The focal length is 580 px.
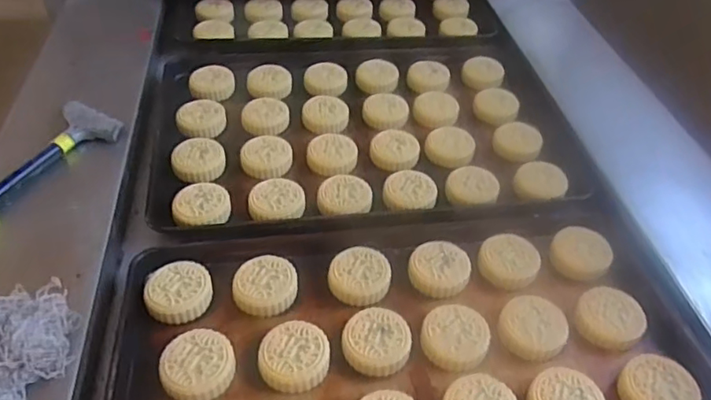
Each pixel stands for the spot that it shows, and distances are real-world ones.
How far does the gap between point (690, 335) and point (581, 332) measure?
108 millimetres

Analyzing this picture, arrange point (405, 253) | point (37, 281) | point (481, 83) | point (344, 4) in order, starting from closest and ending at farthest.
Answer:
point (37, 281)
point (405, 253)
point (481, 83)
point (344, 4)

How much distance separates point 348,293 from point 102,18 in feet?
2.376

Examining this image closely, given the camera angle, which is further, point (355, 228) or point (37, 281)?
point (355, 228)

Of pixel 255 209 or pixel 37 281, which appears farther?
pixel 255 209

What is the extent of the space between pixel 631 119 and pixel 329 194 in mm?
547

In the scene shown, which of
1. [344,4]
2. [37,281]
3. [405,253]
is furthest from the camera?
[344,4]

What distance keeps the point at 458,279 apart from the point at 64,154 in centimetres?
53.2

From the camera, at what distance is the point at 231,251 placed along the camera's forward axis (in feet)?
2.276

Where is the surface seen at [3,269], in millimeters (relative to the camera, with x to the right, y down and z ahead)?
(-377, 75, 617)

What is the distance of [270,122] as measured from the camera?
867 mm

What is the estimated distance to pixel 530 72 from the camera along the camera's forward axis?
37.63 inches

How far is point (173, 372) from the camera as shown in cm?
55.7

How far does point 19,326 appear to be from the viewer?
0.523 meters

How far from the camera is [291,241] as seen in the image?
2.318ft

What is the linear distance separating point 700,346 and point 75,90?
886mm

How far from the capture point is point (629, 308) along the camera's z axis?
63.2 centimetres

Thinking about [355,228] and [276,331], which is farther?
[355,228]

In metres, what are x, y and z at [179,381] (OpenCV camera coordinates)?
(-0.168, 0.173, 0.551)

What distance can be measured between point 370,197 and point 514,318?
24.2cm

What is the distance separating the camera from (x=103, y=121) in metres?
0.790

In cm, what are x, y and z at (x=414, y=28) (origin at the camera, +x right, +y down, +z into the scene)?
(10.9, -31.5, 106.2)

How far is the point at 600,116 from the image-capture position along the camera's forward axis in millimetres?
1004
